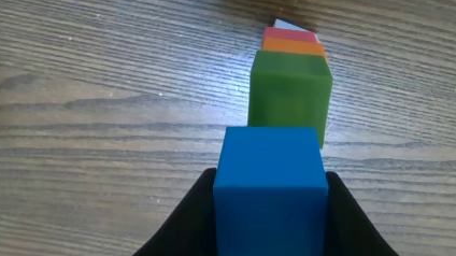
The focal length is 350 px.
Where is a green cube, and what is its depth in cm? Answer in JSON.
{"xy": [290, 97], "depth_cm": 11.3}
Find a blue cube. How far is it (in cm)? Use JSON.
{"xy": [270, 208], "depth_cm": 7.8}
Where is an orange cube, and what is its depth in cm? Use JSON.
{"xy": [294, 45], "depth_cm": 14.3}
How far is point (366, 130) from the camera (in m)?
0.23
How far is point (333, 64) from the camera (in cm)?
21.5
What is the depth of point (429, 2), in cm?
20.1
